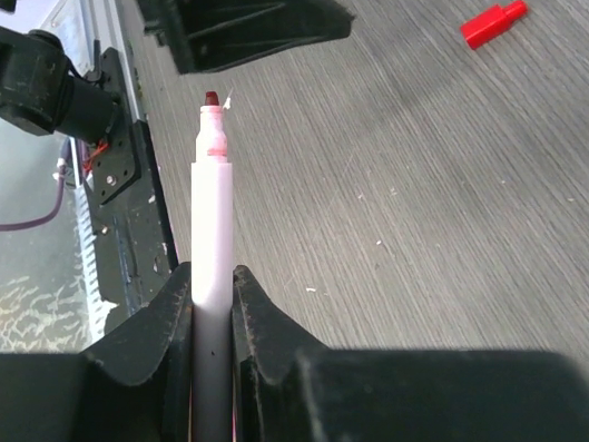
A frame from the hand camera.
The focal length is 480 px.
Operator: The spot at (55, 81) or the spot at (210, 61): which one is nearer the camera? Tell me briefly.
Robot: That's the spot at (210, 61).
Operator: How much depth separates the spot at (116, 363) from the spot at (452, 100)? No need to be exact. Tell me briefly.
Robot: The spot at (452, 100) is farther by 24cm.
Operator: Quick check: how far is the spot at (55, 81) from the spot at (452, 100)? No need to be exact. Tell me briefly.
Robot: I'd say 35cm.
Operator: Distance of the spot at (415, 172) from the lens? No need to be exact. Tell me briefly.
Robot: Maybe 31cm.
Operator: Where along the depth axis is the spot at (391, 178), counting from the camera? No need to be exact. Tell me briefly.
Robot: Looks like 32cm.
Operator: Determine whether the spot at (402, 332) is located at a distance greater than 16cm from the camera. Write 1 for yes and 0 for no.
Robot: 1
